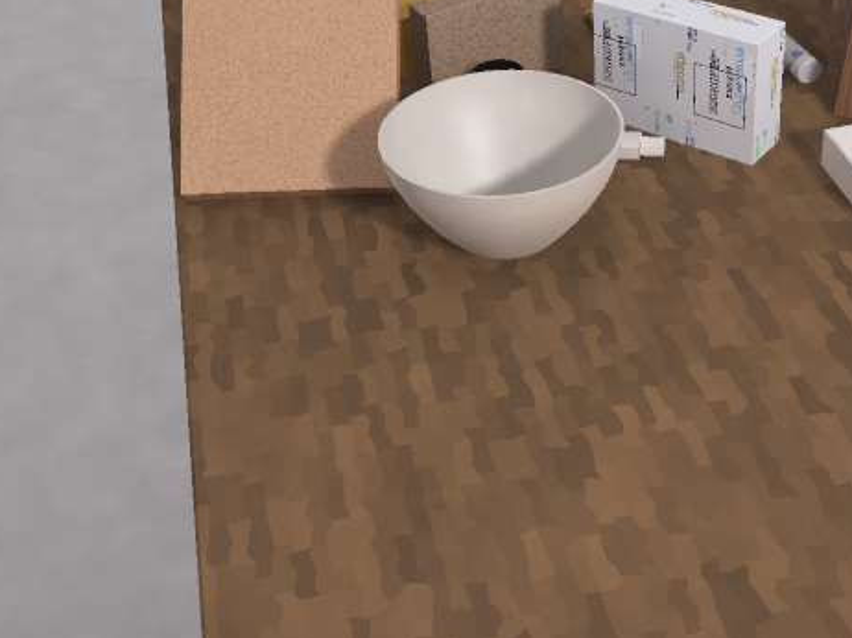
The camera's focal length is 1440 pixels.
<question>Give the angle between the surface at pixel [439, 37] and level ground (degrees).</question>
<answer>90</answer>
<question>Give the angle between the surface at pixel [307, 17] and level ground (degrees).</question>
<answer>46</answer>
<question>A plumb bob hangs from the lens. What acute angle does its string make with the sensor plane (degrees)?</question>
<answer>38</answer>
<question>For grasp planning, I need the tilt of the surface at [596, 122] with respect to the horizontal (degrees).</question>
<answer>70</answer>
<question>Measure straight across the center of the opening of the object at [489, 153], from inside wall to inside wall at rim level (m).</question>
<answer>0.138</answer>
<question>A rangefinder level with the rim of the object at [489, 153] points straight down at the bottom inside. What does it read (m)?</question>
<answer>0.066</answer>
